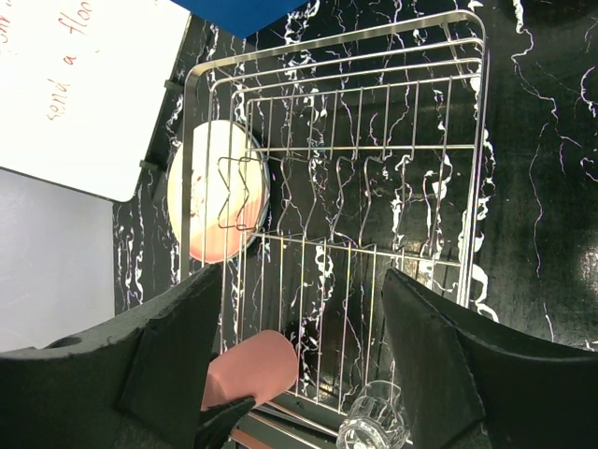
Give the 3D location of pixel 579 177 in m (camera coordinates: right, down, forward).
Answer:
(0.226, -0.042, 0.295)

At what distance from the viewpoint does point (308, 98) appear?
46.0cm

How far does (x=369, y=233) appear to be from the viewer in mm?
409

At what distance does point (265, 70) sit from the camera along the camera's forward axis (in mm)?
504

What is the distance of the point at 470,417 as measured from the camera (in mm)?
70

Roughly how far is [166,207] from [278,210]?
0.26 meters

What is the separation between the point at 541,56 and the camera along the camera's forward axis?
311 mm

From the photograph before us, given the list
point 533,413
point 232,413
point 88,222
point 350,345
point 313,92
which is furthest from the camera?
point 88,222

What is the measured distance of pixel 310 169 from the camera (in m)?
0.46

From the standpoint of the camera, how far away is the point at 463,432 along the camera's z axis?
74 mm

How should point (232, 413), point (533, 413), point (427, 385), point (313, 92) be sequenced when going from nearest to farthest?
point (533, 413)
point (427, 385)
point (232, 413)
point (313, 92)

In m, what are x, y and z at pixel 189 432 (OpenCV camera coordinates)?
(-0.034, 0.062, 0.110)

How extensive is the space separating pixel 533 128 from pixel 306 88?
26.2 cm

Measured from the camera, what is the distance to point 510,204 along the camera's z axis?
0.33 meters

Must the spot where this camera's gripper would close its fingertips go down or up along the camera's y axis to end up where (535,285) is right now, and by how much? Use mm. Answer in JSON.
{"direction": "down", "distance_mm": 30}

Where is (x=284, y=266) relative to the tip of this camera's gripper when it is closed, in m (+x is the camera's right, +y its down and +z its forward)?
(-0.022, 0.030, 0.335)

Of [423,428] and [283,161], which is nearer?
[423,428]

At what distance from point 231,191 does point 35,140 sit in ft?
1.18

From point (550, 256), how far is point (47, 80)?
27.77 inches

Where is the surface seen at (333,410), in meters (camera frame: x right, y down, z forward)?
(0.037, 0.219, 0.439)

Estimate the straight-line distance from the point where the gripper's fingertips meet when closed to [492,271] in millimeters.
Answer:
257

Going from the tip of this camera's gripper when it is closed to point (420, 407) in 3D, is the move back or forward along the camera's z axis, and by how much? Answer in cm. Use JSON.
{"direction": "back", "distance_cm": 4.8}

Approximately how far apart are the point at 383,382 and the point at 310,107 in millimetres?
334

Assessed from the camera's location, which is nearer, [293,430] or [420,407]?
[420,407]

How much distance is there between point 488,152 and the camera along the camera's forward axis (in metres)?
0.34

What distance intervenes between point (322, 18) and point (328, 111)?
0.12m
